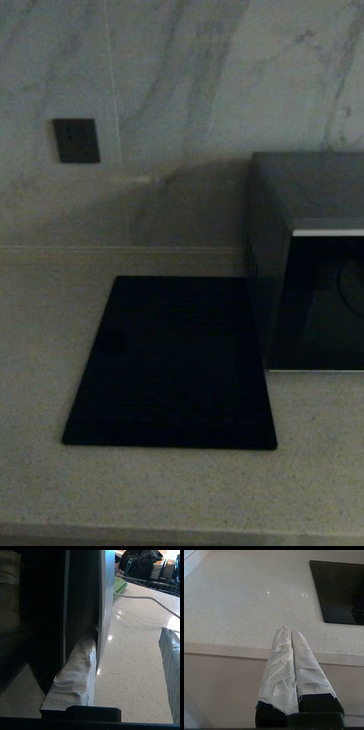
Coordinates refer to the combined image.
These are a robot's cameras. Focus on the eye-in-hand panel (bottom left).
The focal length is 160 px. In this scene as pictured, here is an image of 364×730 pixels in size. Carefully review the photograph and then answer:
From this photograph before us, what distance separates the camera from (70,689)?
7.8cm

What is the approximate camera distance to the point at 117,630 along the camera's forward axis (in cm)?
42.8

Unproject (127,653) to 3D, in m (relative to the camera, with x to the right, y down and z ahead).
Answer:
(0.086, 0.031, 0.365)

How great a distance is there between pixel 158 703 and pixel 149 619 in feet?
0.968

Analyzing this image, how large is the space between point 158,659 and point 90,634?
11.49 inches

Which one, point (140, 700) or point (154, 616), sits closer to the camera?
point (140, 700)

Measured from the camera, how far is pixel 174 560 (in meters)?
1.143

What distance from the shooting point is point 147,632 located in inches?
17.27

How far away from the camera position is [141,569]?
1.132 m

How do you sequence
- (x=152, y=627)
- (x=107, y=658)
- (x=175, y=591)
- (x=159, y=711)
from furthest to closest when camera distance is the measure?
(x=175, y=591) → (x=152, y=627) → (x=107, y=658) → (x=159, y=711)

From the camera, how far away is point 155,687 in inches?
11.82

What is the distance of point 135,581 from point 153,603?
0.675 meters

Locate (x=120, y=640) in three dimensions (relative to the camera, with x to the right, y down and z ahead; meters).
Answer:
(0.076, 0.002, 0.395)

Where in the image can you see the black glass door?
(104, 600)

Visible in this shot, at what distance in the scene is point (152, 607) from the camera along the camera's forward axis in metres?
0.561

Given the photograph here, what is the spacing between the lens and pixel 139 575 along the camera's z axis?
1.160 metres

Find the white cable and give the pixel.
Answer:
(171, 612)

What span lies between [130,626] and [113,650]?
121 millimetres

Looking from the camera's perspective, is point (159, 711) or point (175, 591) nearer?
point (159, 711)
